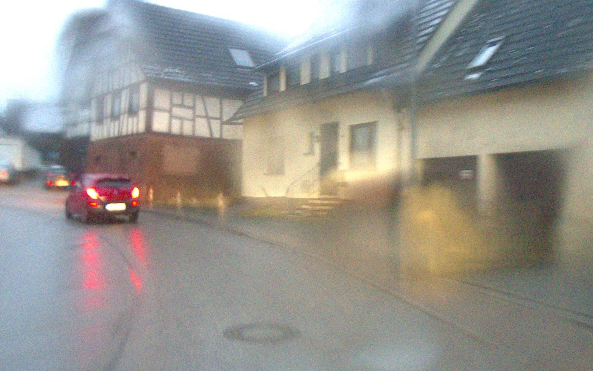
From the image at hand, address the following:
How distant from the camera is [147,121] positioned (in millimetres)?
25627

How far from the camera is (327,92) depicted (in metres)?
19.9

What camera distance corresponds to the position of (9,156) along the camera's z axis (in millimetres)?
42991

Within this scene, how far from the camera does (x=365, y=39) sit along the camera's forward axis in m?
18.6

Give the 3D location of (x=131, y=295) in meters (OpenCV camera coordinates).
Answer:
(-2.19, 1.39, 8.14)

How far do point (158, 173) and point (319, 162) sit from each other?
807 cm

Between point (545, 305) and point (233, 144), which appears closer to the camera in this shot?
point (545, 305)

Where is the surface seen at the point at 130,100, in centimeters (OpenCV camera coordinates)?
(-738, -359, 2717)

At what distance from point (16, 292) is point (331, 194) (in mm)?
12300

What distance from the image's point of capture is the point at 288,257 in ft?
38.9

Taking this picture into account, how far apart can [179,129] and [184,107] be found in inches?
36.3

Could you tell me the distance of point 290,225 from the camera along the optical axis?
1778 centimetres

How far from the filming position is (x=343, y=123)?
19494 millimetres

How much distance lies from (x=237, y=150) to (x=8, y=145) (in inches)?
925

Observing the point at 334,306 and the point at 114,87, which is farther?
the point at 114,87

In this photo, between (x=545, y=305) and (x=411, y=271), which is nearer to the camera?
(x=545, y=305)

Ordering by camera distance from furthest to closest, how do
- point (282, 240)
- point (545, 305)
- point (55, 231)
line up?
point (55, 231)
point (282, 240)
point (545, 305)

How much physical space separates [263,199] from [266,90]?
416cm

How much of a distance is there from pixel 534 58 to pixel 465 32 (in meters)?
3.90

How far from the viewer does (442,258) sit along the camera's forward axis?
9875 millimetres

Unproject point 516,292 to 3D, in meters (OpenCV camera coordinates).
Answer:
(2.84, 1.31, 8.00)

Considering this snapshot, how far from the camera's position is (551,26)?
44.3 feet

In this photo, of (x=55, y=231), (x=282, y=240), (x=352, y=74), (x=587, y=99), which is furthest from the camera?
(x=352, y=74)
